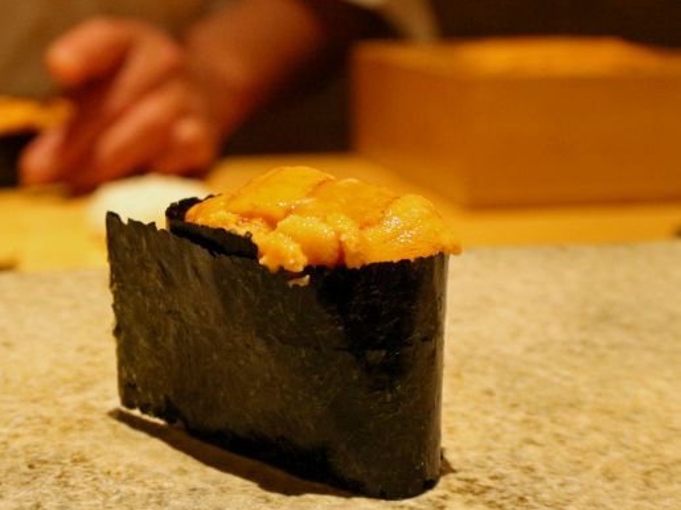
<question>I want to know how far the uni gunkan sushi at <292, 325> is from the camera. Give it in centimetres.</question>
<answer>Approximately 23 cm.</answer>
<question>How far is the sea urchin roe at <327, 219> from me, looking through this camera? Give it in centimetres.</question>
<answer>Looks like 23 cm.</answer>
